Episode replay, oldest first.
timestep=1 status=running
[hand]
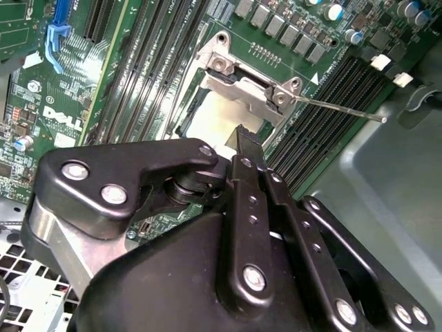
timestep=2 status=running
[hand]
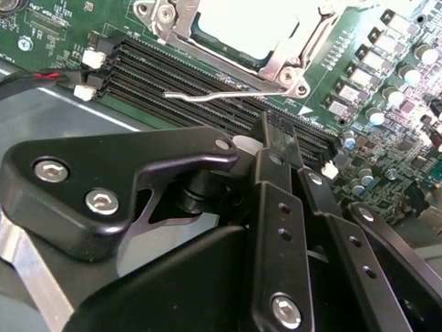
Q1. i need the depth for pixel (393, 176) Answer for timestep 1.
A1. roughly 16.6 centimeters

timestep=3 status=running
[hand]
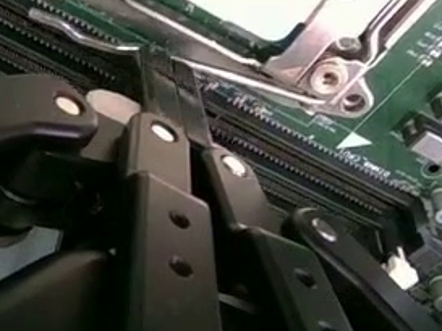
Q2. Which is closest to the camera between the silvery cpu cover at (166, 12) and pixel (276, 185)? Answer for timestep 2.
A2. pixel (276, 185)

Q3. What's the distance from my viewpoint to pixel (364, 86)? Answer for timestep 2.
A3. roughly 19.2 centimeters

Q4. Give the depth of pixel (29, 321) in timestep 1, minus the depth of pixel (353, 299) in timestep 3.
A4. 10.7 centimeters

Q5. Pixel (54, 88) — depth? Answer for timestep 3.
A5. roughly 11.2 centimeters

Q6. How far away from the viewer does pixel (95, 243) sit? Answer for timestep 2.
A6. roughly 7.1 centimeters

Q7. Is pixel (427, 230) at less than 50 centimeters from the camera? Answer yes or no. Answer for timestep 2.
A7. yes

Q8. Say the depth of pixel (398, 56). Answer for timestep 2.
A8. roughly 18.2 centimeters

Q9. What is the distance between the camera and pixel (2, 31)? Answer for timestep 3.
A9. roughly 14.8 centimeters

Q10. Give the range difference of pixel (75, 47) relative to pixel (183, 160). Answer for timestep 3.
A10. roughly 3.7 centimeters

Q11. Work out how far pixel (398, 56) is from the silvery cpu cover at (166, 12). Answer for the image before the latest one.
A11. roughly 12.1 centimeters

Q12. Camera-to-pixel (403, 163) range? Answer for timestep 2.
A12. roughly 22.0 centimeters

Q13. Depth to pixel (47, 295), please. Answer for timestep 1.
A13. roughly 23.9 centimeters

